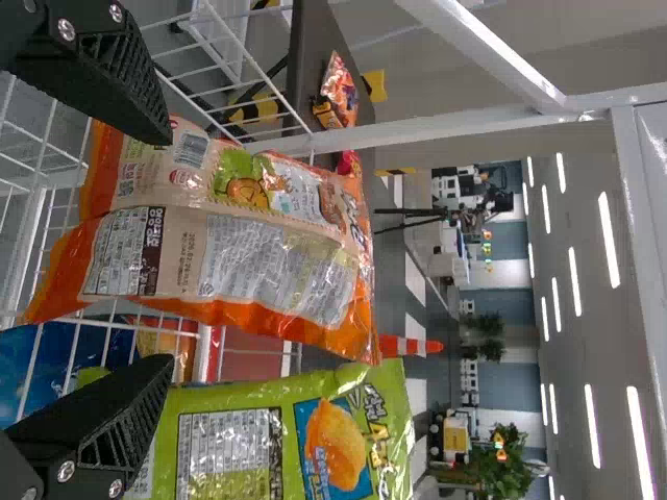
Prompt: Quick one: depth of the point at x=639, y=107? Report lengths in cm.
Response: 29.2

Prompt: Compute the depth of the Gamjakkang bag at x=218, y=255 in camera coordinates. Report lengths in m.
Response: 0.258

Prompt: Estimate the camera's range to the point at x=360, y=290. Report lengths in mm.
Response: 300

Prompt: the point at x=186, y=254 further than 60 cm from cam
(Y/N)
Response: N

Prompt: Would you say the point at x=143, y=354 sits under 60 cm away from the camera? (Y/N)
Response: Y

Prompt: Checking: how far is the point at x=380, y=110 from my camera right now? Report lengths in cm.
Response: 208.4

